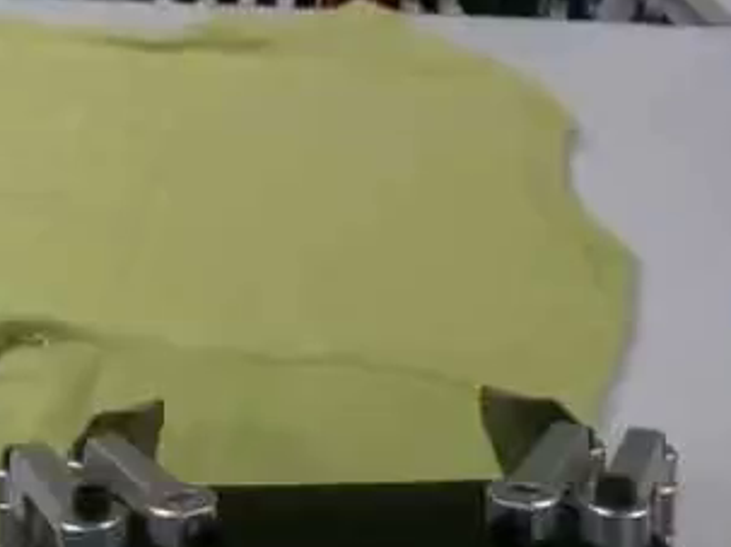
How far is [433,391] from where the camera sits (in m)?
0.29

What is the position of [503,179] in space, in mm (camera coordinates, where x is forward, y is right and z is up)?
(425, 72, 50)

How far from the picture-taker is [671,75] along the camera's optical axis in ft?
1.88

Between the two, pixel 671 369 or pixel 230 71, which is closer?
pixel 671 369

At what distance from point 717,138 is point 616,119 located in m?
0.06

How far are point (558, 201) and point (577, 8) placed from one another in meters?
1.12

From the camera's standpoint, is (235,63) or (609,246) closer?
(609,246)

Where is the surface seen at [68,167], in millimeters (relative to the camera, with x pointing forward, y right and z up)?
(410, -160, 57)

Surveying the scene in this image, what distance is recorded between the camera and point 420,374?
30.3 cm

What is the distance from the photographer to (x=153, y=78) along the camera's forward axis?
505 millimetres

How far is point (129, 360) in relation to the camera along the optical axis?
0.980ft

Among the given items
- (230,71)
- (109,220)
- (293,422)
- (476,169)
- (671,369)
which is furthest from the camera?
(230,71)

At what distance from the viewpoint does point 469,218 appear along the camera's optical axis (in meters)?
0.40

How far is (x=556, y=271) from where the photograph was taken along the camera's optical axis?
1.199 ft

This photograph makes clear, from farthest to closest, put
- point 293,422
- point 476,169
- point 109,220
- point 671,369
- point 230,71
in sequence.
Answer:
point 230,71
point 476,169
point 109,220
point 671,369
point 293,422

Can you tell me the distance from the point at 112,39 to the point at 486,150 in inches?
11.24

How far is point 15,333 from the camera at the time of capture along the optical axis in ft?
0.99

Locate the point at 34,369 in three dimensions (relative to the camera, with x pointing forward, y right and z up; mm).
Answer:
(289, -125, -36)

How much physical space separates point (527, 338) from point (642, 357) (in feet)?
0.15

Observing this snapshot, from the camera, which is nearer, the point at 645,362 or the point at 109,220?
the point at 645,362

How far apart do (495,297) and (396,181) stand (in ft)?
0.33

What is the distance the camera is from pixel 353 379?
29.6 centimetres
